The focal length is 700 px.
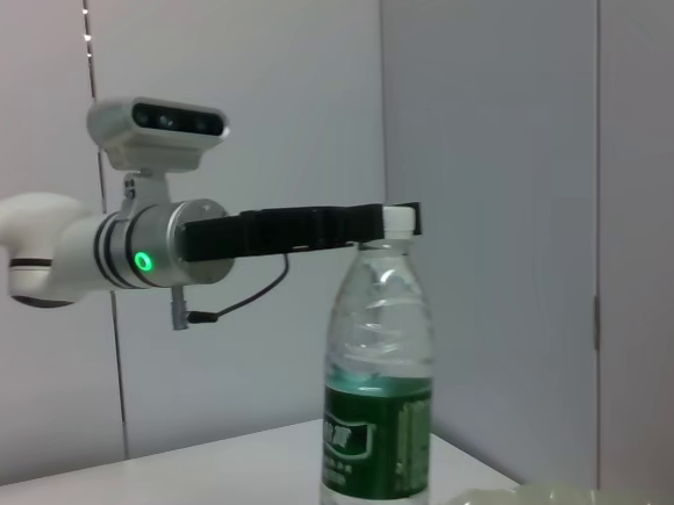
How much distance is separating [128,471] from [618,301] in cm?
54.8

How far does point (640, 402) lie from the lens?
22.29 inches

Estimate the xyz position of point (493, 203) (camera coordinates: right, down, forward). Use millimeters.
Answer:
(161, -50, 727)

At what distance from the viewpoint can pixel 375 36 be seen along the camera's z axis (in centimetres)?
91.9

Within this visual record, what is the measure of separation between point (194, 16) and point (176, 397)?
45.6 centimetres

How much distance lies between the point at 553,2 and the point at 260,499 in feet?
1.782

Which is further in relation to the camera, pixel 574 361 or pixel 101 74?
pixel 101 74

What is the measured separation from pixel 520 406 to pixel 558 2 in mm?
386

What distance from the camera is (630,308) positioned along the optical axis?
1.864ft

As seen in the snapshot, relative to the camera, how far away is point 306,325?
36.48 inches

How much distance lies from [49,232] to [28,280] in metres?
0.037

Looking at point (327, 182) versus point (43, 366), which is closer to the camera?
point (43, 366)

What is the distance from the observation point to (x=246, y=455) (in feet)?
2.684

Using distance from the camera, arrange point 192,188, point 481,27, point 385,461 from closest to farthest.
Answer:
1. point 385,461
2. point 481,27
3. point 192,188

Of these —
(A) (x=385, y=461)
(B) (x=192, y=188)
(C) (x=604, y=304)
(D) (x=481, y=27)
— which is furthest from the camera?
(B) (x=192, y=188)

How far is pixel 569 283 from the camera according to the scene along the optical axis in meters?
0.630

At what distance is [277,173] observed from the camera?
2.907 ft

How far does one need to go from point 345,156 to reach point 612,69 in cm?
41.3

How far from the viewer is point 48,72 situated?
76.3cm

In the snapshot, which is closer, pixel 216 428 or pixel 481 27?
pixel 481 27

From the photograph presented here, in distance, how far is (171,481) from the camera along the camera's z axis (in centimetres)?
76.0

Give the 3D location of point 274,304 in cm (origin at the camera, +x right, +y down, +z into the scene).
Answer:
(-8.0, 6.8, 90.6)

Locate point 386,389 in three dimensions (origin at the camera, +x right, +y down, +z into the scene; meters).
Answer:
(0.028, 0.077, 0.394)
